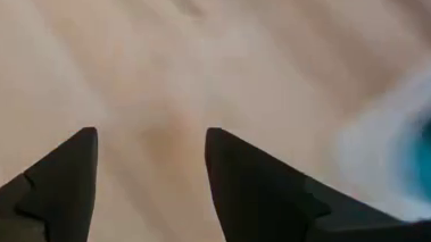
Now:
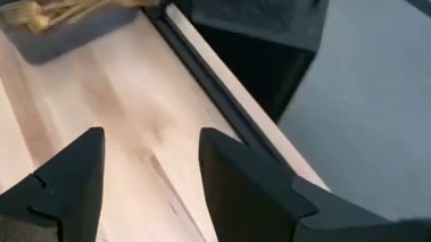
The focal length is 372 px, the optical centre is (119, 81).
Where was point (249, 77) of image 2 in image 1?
out of view
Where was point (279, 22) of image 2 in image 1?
out of view
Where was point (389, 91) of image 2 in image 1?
out of view
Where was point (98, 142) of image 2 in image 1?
on the gripper
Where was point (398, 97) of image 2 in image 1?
out of view
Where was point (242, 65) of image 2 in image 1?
out of view
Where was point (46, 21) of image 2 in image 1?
out of view
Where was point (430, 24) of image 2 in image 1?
out of view
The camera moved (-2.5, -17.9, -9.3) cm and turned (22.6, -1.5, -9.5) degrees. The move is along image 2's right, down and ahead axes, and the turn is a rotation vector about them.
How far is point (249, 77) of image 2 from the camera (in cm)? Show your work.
Match in image 1: out of view, so can't triangulate
Depth by eye ~ 93.3 cm
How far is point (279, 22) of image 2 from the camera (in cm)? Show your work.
Match in image 1: out of view, so can't triangulate
Depth by eye ~ 84.1 cm
